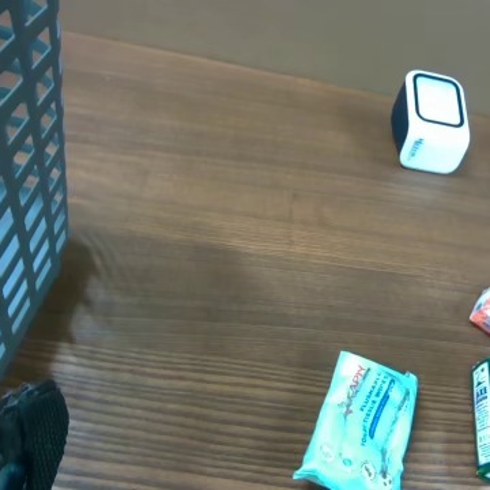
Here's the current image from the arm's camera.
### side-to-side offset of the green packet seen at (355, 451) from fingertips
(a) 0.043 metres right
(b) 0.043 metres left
a

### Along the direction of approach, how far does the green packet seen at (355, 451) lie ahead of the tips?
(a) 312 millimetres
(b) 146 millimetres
b

